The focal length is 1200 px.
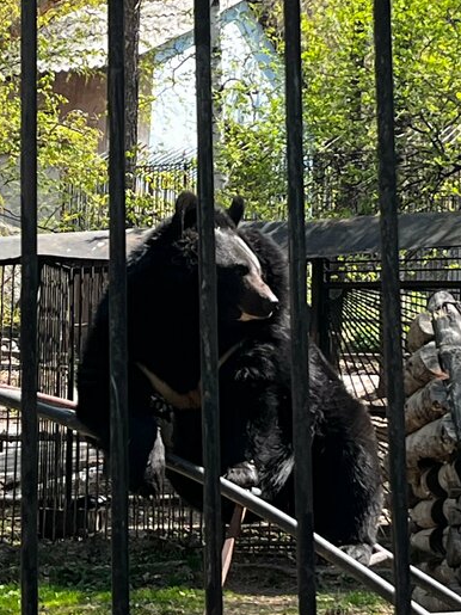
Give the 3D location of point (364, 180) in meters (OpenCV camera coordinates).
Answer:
(2.49, -2.35, 22.22)

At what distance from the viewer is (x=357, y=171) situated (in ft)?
73.6

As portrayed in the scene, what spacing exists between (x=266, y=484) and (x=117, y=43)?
3.99m

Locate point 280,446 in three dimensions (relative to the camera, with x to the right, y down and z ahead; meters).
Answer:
(0.23, 0.65, 5.77)

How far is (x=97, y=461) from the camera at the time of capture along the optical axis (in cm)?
1458

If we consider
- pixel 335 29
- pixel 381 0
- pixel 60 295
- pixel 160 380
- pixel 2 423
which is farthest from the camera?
pixel 335 29

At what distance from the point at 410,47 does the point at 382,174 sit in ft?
61.0

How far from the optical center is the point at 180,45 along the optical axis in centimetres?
3516

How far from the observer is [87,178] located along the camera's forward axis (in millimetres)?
23711

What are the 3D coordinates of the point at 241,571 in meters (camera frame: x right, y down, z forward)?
(0.10, 2.56, 11.96)

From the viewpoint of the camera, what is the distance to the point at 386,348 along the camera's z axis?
6.19ft

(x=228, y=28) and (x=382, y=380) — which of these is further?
(x=228, y=28)

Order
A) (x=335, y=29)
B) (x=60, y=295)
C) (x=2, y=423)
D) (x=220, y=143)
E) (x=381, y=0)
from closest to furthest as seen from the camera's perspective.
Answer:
(x=381, y=0)
(x=60, y=295)
(x=2, y=423)
(x=220, y=143)
(x=335, y=29)

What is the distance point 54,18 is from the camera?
24.6 m

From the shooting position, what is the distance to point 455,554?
28.1 ft

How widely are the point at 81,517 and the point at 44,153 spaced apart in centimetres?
1120

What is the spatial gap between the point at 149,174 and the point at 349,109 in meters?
5.24

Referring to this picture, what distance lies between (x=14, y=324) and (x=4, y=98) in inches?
180

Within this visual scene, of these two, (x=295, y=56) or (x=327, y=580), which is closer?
(x=295, y=56)

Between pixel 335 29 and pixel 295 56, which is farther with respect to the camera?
pixel 335 29

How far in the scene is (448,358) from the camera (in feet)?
29.4

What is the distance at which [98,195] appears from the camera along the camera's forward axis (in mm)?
26615

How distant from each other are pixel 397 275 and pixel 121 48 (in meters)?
0.56
